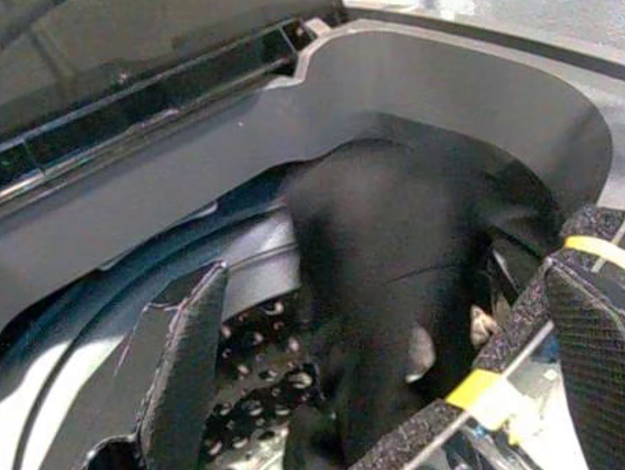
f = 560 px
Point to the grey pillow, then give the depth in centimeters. I don't see any grey pillow in this image.
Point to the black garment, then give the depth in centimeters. 392,281, 27.8cm
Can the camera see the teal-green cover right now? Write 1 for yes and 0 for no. 0
